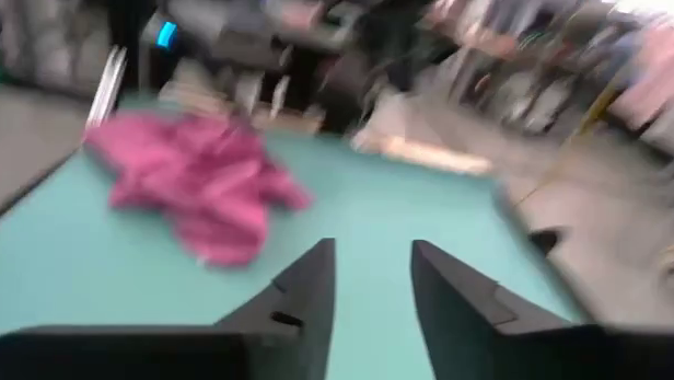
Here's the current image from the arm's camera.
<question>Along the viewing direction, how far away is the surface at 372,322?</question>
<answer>Roughly 393 mm.</answer>
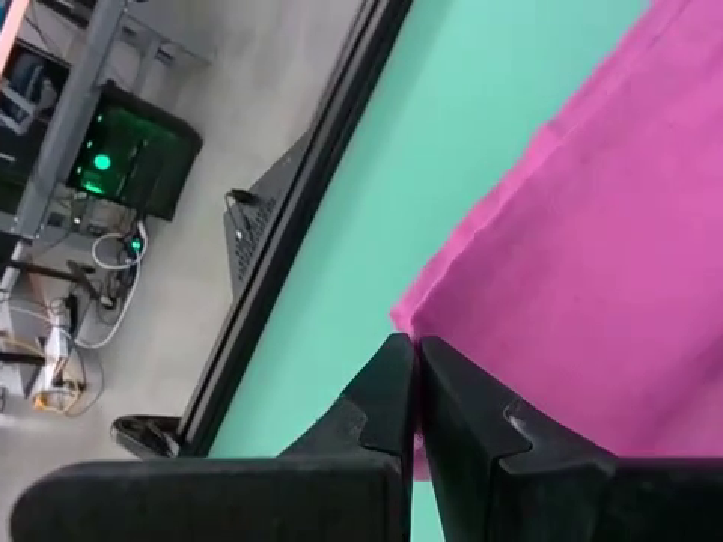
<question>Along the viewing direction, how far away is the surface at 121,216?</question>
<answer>Roughly 2132 mm.</answer>
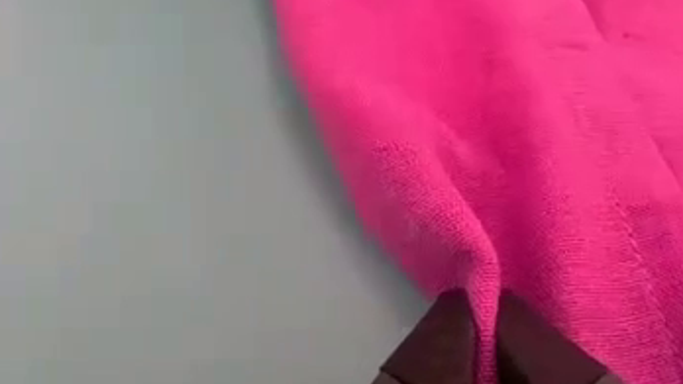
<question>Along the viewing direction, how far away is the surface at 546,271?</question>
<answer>Roughly 119 mm.</answer>
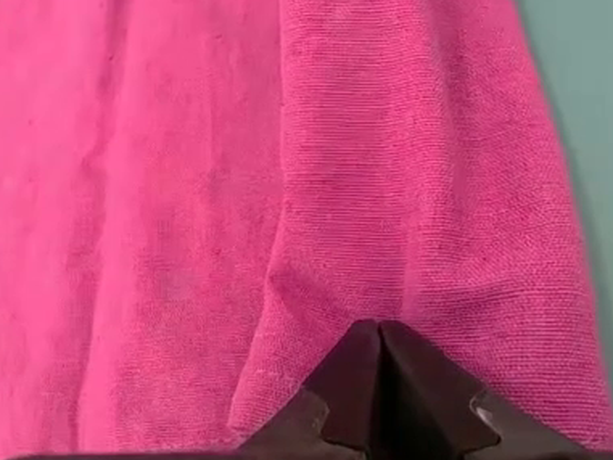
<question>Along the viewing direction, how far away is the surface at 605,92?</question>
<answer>Roughly 109 mm.</answer>
